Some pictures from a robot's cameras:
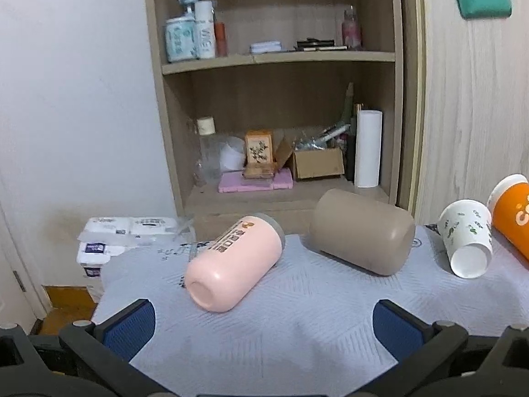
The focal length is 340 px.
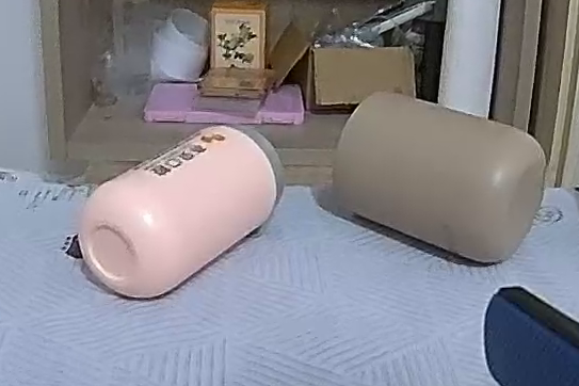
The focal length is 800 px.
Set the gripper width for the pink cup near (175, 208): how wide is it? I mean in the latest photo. The pink cup near (175, 208) measures 6.1cm across.
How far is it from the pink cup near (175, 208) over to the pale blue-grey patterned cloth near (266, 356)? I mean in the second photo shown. In the real scene, the pink cup near (175, 208) and the pale blue-grey patterned cloth near (266, 356) are separated by 8.2cm, point to point.
